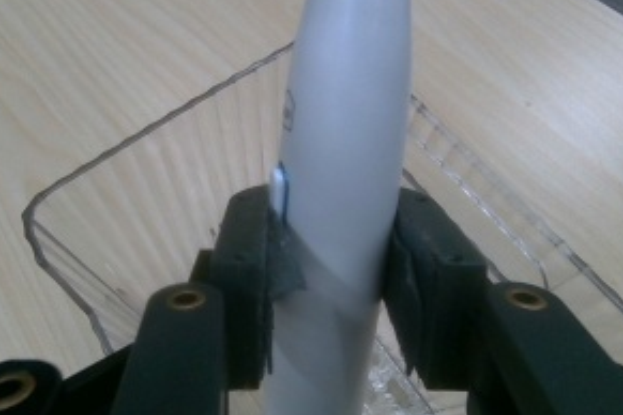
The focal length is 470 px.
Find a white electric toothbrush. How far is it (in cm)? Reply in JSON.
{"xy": [337, 176], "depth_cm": 8.2}
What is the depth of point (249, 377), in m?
0.07
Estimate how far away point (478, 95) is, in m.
0.26
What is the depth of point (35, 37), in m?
0.27
